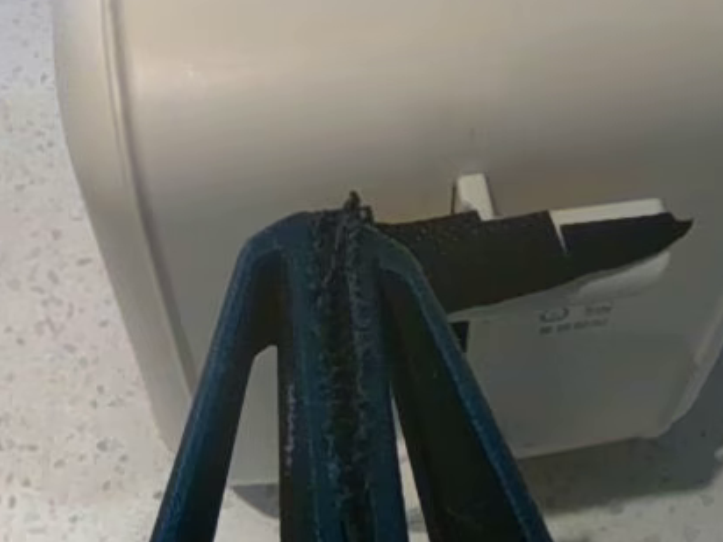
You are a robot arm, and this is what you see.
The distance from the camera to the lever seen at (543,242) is 17.1 centimetres.
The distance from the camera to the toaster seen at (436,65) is 17.1 centimetres.
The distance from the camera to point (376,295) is 11.4 centimetres.
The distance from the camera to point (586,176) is 18.1 centimetres.
